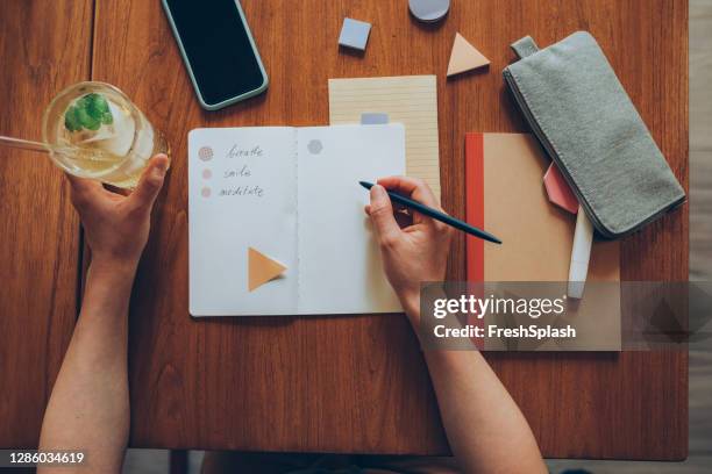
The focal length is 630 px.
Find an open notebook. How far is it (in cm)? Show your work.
Location: (286, 220)
Opposite edges: (191, 271), (403, 157)
Apparent span = sqrt((403 - 191)**2 + (271 - 157)**2) = 241 px
Real span ~ 23.2 cm
Distance from the camera = focal length * real span / apparent span = 630 * 23.2 / 241 = 60.6 cm
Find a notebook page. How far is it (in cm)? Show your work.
Location: (343, 217)
Opposite edges: (336, 313), (348, 127)
Apparent span = sqrt((348 - 336)**2 + (313 - 127)**2) = 186 px
Real span ~ 17.9 cm
Distance from the camera = focal length * real span / apparent span = 630 * 17.9 / 186 = 60.6 cm
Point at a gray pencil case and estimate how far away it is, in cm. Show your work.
Location: (592, 134)
Opposite edges: (527, 36), (650, 220)
Apparent span = sqrt((650 - 527)**2 + (220 - 36)**2) = 221 px
Real span ~ 20.4 cm
Distance from the camera = focal length * real span / apparent span = 630 * 20.4 / 221 = 58.2 cm
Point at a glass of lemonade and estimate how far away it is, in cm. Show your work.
Location: (100, 134)
Opposite edges: (48, 107), (168, 153)
Apparent span = sqrt((168 - 48)**2 + (153 - 107)**2) = 129 px
Real span ~ 11.0 cm
Distance from the camera = focal length * real span / apparent span = 630 * 11.0 / 129 = 53.7 cm
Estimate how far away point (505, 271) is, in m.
0.596
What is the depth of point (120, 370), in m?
0.593
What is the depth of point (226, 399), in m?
0.603
